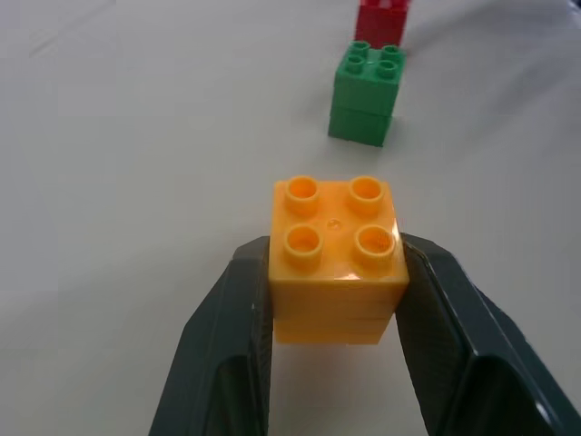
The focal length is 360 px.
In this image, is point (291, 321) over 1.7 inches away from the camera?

yes

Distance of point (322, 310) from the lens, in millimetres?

About 87 millimetres.

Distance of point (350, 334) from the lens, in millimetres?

95 millimetres from the camera.

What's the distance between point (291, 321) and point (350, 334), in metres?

It's about 0.017 metres.

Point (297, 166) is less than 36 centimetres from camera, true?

yes

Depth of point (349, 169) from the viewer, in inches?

About 7.2 inches.

